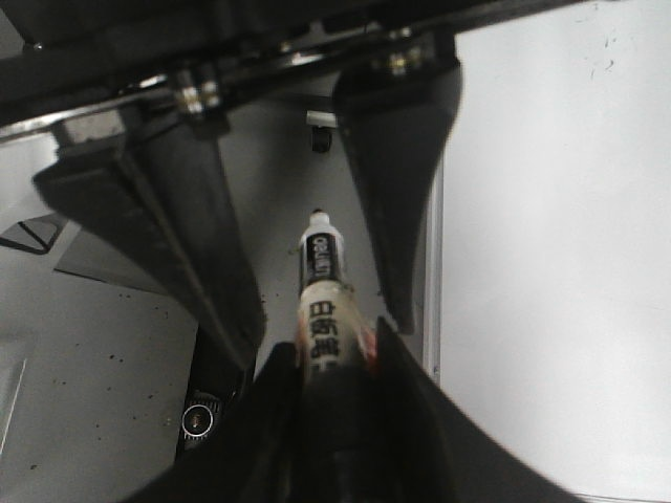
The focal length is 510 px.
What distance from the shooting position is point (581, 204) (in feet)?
1.173

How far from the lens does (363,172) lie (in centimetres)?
12.1

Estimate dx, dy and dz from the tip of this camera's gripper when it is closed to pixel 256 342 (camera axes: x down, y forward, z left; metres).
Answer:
(-0.002, 0.034, 0.025)

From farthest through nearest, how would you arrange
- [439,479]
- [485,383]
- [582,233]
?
[485,383]
[582,233]
[439,479]

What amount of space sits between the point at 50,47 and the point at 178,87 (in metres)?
0.021

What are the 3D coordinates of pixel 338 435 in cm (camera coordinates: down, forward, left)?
(3.2, 8.5, -0.1)

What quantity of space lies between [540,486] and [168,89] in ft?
0.292

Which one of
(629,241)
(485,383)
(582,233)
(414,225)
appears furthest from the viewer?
(485,383)

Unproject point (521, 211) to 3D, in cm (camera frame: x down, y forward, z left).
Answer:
(-2.2, 39.8, -14.5)

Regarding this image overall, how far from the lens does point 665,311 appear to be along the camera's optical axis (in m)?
0.297

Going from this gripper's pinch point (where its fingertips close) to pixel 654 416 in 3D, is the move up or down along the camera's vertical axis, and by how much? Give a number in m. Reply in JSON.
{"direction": "down", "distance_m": 0.066}

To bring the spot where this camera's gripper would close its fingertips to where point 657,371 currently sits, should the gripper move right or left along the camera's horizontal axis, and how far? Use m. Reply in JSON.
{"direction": "right", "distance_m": 0.180}

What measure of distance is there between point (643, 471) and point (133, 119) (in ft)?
1.033

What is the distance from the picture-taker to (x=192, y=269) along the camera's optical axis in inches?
5.00

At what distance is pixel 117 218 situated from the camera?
11.4cm

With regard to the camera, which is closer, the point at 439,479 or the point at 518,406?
the point at 439,479

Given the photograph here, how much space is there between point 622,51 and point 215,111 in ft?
1.179

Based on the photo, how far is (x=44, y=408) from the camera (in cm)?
53.8

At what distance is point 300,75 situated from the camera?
0.102m

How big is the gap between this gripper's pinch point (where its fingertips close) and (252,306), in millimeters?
44

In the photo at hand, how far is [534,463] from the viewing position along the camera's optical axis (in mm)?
336

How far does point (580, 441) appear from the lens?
31.6 centimetres

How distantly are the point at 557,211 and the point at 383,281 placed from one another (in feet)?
0.867

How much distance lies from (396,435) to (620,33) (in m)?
0.389

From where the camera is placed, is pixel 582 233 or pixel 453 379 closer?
pixel 582 233

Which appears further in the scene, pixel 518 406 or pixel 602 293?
pixel 518 406

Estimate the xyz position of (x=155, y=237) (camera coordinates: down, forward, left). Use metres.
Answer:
(0.000, 0.119, 0.040)
